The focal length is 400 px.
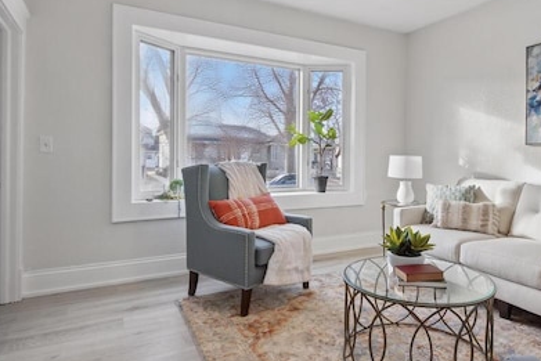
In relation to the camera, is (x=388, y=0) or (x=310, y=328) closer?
(x=310, y=328)

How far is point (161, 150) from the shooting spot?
3.80 metres

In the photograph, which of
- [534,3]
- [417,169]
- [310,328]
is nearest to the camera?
[310,328]

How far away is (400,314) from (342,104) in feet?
8.62

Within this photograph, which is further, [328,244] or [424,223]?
[328,244]

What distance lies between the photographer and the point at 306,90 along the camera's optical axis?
4.48 meters

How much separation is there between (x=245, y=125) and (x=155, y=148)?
3.14 ft

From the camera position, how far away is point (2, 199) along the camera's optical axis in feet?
9.74

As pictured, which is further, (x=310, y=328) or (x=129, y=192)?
(x=129, y=192)

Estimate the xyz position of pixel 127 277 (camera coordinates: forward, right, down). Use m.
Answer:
(3.44, -1.14, 0.78)

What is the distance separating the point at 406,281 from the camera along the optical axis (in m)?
1.81

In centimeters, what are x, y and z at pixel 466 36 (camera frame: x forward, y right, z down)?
(380, 200, -147)

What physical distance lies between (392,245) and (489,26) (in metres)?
2.79

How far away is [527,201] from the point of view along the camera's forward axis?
116 inches

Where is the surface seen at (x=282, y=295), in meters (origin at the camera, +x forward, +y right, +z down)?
(2.98, 0.11, 0.84)

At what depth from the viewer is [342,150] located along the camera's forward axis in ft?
15.0

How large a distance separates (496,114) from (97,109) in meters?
3.49

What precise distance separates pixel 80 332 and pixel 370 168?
10.5 feet

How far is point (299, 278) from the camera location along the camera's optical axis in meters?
2.83

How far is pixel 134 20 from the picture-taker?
3338 millimetres

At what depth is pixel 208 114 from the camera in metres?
4.04

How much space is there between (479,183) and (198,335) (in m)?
2.68

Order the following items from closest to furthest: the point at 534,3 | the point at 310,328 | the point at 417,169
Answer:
the point at 310,328
the point at 534,3
the point at 417,169
